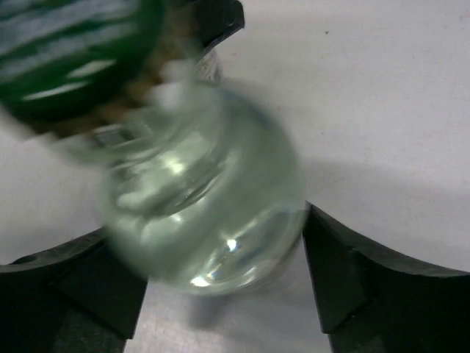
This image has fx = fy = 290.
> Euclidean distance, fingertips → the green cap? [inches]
About 4.0 inches from the green cap.
